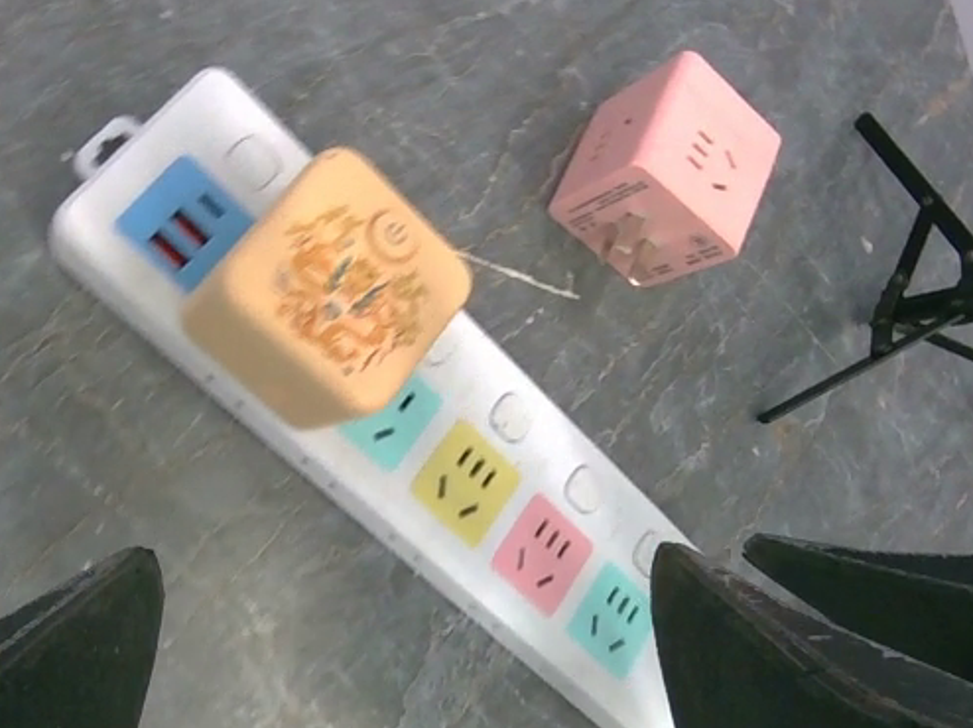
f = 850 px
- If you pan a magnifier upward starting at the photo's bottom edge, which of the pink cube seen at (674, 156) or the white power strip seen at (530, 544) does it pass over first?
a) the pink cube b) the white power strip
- b) the white power strip
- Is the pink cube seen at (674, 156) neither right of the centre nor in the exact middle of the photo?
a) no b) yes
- a) no
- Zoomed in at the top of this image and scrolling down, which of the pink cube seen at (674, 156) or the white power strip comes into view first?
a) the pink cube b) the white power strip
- a) the pink cube
